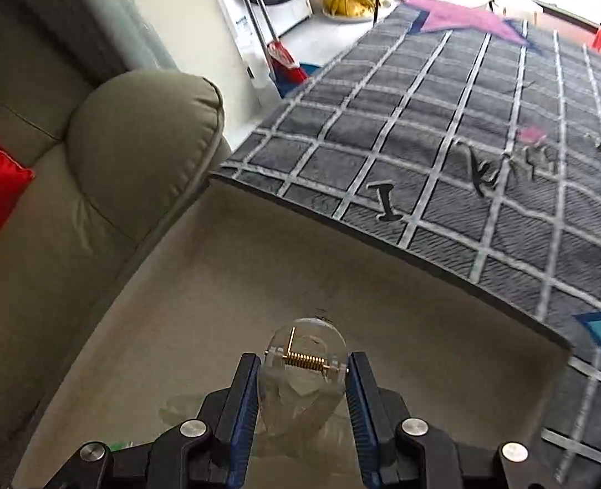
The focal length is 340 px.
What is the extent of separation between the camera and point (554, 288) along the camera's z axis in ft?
0.481

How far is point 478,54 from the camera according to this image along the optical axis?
274 mm

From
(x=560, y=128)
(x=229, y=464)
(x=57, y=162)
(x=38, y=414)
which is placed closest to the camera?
(x=229, y=464)

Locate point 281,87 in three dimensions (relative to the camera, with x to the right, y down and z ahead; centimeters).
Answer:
(-6.8, -58.7, 117.9)

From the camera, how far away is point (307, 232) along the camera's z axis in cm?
17.4

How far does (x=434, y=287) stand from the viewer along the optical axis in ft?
0.464

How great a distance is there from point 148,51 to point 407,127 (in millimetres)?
738

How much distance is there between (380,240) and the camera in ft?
0.492

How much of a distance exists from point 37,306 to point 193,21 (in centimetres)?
86.3

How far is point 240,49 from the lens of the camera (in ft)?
3.441

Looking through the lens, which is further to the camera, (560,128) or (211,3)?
(211,3)

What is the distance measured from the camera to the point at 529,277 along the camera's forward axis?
0.154 meters

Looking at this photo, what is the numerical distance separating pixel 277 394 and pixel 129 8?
848mm

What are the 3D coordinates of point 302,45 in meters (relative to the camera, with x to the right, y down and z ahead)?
(0.009, -0.984, 1.478)

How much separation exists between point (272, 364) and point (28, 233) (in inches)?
21.85

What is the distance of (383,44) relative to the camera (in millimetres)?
306

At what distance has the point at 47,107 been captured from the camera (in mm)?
657

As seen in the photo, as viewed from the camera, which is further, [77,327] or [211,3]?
[211,3]

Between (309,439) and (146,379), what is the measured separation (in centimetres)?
10.3

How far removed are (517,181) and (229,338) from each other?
199 mm

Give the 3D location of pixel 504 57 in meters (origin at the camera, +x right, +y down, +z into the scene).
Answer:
(0.207, -0.198, 0.266)

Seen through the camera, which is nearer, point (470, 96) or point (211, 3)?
point (470, 96)

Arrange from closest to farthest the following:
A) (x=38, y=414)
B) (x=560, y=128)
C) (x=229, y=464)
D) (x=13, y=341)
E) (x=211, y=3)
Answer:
(x=229, y=464), (x=38, y=414), (x=560, y=128), (x=13, y=341), (x=211, y=3)
